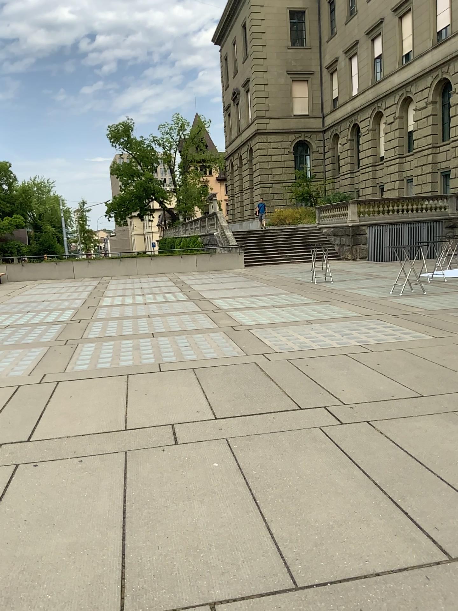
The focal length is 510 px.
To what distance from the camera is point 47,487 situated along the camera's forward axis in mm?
3184

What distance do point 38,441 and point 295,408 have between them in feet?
6.90

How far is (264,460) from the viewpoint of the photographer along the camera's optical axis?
342 cm

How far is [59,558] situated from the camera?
2.45m

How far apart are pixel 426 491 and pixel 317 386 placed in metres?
2.05

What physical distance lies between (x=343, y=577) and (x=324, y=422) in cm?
185

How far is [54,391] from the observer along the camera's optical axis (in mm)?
4977

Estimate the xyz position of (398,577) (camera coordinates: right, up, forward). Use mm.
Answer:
(740, -1202, 2230)

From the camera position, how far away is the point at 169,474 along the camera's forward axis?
129 inches

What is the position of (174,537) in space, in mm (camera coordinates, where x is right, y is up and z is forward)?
(-285, -1189, 2590)

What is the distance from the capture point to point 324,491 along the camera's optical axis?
297 centimetres

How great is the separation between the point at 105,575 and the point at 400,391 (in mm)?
3224

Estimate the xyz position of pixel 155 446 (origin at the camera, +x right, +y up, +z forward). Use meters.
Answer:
(-0.55, -1.05, 3.73)

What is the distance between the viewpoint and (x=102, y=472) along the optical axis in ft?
11.0

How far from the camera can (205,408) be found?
448 centimetres

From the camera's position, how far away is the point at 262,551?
2436 millimetres
